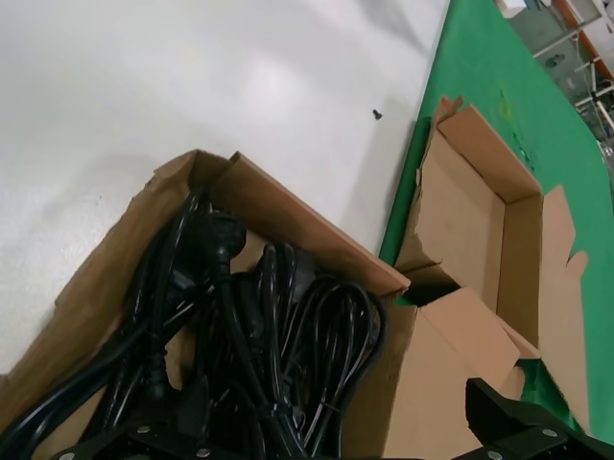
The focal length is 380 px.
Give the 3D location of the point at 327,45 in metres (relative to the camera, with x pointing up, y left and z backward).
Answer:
(0.209, -0.021, -0.419)

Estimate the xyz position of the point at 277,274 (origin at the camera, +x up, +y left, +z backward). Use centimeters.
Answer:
(-2.9, 2.1, -25.7)

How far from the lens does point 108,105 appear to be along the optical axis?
263 millimetres

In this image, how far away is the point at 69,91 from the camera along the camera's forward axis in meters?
0.250

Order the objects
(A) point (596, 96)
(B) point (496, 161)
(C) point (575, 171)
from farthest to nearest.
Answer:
(A) point (596, 96), (C) point (575, 171), (B) point (496, 161)

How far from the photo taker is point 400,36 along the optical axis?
50.9 centimetres

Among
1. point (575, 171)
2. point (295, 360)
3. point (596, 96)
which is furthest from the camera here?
point (596, 96)

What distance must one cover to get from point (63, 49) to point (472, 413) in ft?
1.057

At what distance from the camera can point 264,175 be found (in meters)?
0.244

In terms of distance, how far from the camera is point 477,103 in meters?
0.571

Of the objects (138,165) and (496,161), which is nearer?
(138,165)

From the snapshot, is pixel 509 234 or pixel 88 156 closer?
pixel 88 156

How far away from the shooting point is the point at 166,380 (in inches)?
8.18

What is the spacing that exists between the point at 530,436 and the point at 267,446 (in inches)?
5.75

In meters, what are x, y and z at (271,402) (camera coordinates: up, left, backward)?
(-0.097, 0.022, -0.212)

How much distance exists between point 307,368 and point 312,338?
21mm

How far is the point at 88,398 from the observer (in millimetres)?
202

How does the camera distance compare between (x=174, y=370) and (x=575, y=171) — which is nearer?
(x=174, y=370)

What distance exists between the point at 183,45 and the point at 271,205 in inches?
6.47

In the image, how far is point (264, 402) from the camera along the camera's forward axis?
0.209 m

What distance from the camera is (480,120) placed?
1.462 feet

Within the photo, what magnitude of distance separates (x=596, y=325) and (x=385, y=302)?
1.717 feet

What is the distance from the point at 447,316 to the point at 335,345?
11.8 centimetres
